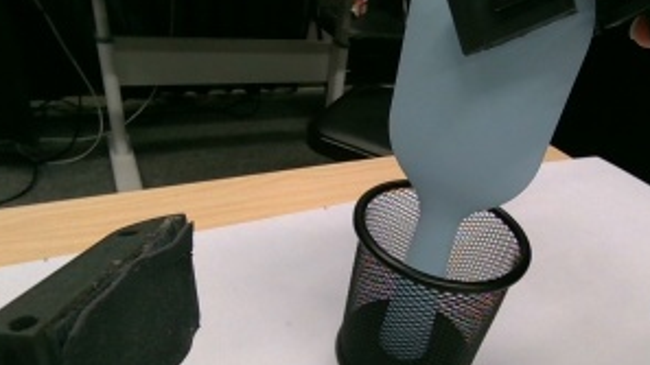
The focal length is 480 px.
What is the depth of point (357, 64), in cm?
214.7
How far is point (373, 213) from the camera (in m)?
0.256
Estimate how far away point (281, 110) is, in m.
2.096
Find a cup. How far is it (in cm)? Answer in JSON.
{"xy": [430, 298], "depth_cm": 21.1}
